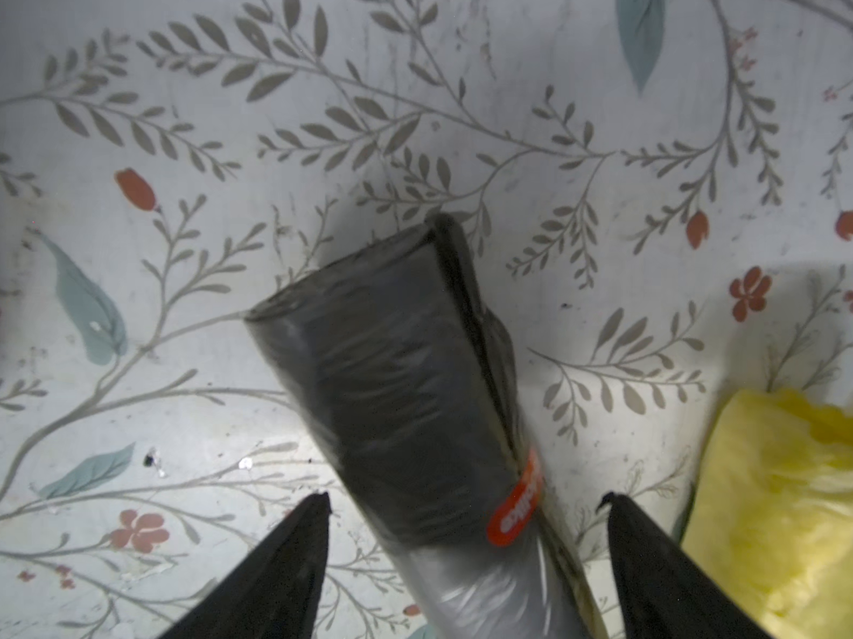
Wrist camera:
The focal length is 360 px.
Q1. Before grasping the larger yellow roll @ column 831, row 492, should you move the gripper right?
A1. yes

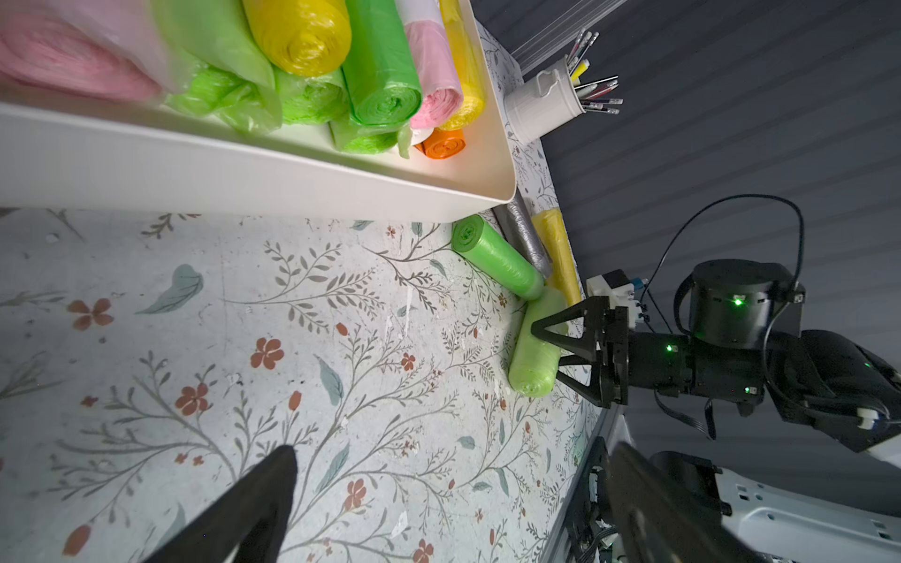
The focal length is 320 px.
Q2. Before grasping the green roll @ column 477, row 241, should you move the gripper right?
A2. yes

